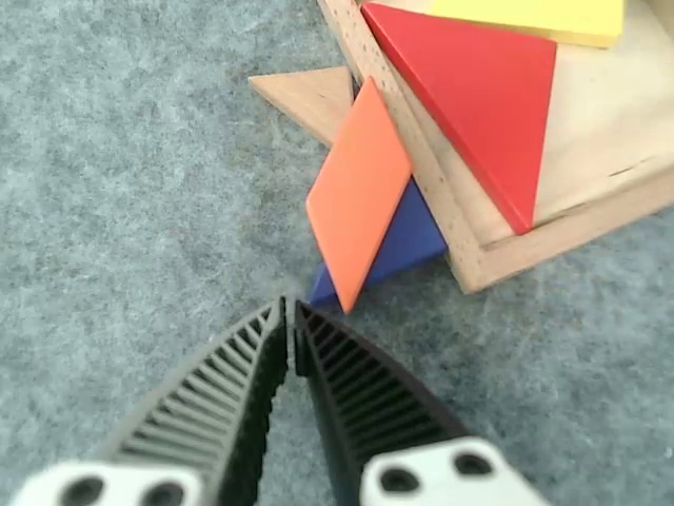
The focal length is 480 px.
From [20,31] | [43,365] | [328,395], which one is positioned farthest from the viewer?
[20,31]

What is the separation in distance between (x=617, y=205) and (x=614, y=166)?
14mm

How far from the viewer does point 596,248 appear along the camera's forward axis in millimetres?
142

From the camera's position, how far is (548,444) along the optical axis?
0.135 m

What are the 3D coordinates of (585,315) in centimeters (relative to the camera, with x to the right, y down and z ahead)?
(7.5, 2.0, 14.0)

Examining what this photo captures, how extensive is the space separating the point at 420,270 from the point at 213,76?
8.7 centimetres

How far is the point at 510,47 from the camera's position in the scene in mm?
151

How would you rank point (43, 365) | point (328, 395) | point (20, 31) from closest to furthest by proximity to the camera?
point (328, 395), point (43, 365), point (20, 31)

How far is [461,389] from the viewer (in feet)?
0.449

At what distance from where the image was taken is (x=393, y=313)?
13.9cm

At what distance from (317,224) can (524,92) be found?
0.254 feet

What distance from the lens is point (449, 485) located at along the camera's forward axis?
6.9 cm

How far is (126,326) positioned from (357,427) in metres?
0.080

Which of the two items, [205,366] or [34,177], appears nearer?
[205,366]

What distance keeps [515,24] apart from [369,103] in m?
0.058

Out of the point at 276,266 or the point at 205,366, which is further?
the point at 276,266

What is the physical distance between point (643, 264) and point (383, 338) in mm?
80

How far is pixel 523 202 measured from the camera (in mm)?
139

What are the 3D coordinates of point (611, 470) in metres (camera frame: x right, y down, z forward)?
(0.080, 0.063, 0.135)

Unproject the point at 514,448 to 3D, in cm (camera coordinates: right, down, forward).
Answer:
(5.3, 5.6, 13.5)

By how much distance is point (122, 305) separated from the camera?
0.136 metres

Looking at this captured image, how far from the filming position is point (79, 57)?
0.152m

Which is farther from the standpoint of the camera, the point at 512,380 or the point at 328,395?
the point at 512,380
